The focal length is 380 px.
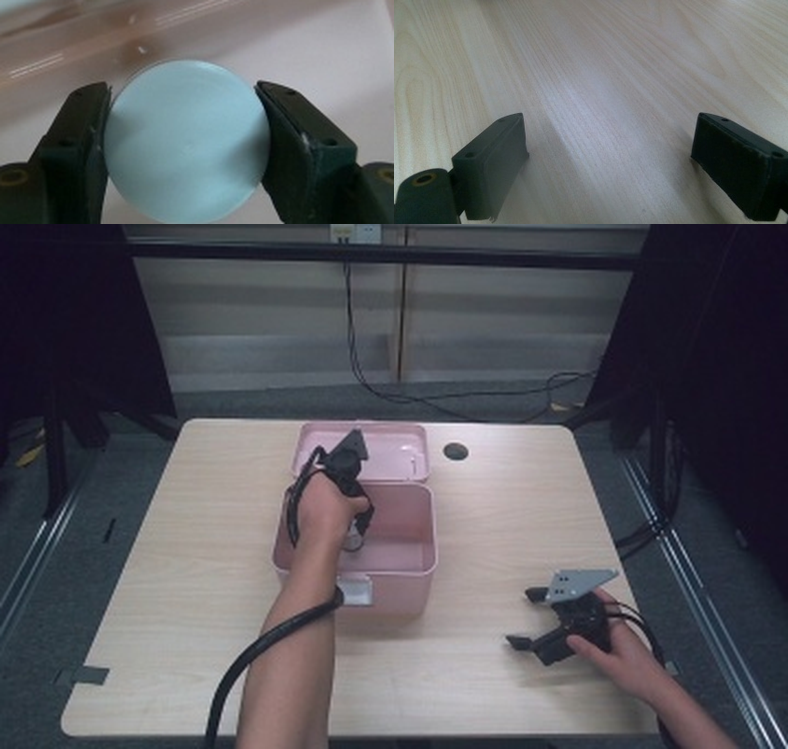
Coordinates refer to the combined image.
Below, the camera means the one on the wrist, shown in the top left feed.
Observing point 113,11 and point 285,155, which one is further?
point 113,11

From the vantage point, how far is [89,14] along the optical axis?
14.8 centimetres

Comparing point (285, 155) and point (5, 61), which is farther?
point (5, 61)

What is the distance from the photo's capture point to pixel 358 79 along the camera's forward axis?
185mm

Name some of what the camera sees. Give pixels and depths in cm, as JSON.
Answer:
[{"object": "round pale blue disc", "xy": [183, 143], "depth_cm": 8.3}]

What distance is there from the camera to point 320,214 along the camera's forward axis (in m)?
0.078

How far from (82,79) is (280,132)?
0.096 m

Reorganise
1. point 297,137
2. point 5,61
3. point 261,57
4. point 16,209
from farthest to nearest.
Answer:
point 261,57 → point 5,61 → point 297,137 → point 16,209

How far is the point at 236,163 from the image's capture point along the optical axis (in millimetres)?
86

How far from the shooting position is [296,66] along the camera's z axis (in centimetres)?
17.7

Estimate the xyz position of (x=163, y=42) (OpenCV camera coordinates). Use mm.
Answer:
(-14, -30, 160)

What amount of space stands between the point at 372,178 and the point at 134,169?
0.046 meters

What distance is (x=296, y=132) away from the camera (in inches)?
3.16

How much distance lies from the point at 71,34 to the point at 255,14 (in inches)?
3.15

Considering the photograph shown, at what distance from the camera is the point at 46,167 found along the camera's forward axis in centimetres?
6.9

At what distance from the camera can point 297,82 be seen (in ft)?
0.586

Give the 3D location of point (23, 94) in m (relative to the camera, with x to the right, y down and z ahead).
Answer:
(-0.073, -0.007, 0.149)
